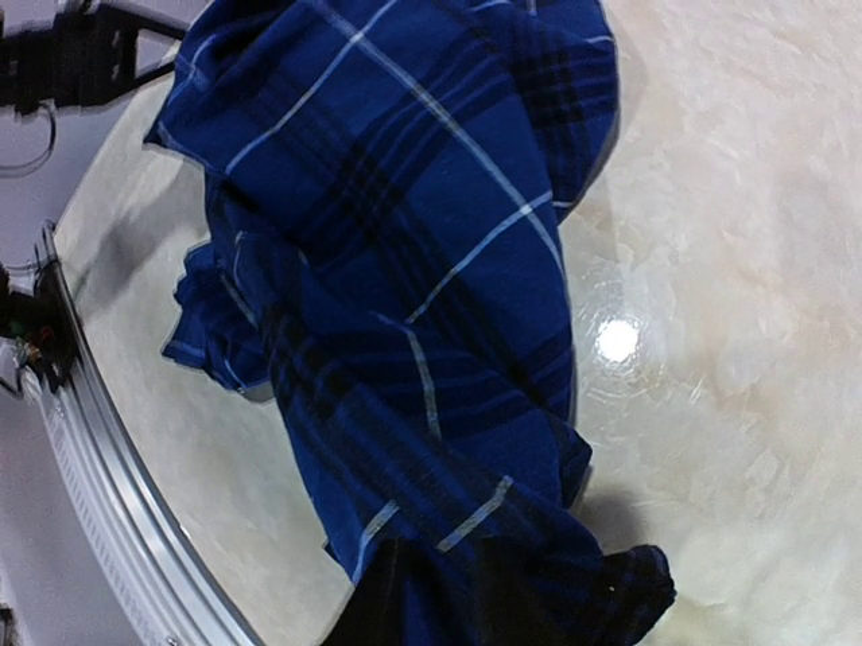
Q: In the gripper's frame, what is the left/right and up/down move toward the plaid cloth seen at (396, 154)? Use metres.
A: left by 0.017, up by 0.073
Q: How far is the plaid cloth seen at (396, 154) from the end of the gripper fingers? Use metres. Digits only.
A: 0.162
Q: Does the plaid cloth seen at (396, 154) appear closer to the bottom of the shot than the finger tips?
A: no
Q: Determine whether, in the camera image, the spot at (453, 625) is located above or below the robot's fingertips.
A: below
